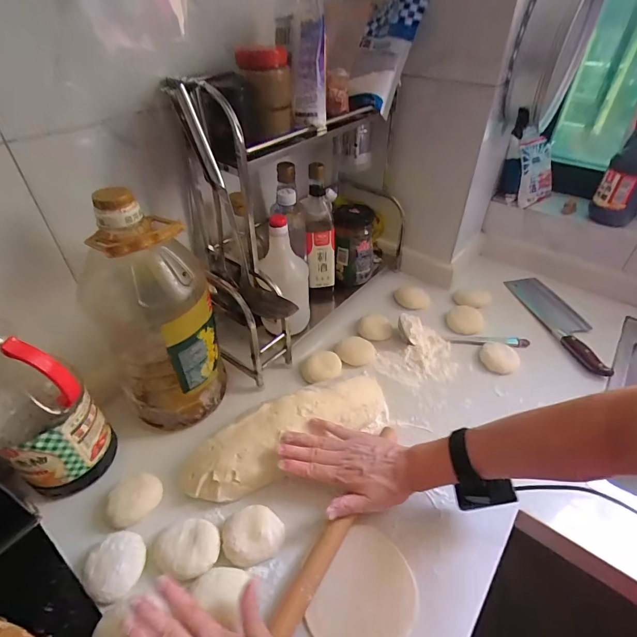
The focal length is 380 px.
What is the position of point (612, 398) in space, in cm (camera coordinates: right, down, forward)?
(25.9, 7.0, 33.8)

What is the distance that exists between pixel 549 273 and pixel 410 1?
61.5 centimetres

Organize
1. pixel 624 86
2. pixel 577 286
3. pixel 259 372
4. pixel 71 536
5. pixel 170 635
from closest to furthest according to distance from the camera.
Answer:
pixel 170 635, pixel 71 536, pixel 259 372, pixel 577 286, pixel 624 86

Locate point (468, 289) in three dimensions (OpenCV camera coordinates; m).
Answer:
(0.340, -0.065, 0.867)

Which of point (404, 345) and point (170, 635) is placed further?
point (404, 345)

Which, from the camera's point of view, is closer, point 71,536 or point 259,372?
point 71,536

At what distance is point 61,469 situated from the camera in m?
0.476

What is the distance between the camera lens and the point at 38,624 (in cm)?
41.2

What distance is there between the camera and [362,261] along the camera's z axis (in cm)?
79.6

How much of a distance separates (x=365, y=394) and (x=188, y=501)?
292mm

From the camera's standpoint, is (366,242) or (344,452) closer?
(344,452)

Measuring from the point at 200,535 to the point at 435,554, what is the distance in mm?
289

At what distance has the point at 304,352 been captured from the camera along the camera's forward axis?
744mm

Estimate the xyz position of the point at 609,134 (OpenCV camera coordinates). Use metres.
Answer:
(0.892, -0.566, 1.177)

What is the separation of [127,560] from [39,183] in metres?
0.447

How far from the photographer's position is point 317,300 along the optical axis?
810 mm

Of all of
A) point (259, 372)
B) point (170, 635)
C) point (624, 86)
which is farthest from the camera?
point (624, 86)

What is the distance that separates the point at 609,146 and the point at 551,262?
2.243 feet

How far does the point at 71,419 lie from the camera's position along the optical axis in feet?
1.525

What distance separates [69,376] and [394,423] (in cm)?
44.7

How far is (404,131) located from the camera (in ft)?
2.495

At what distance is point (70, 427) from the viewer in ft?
1.529

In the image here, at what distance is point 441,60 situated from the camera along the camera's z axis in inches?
24.38
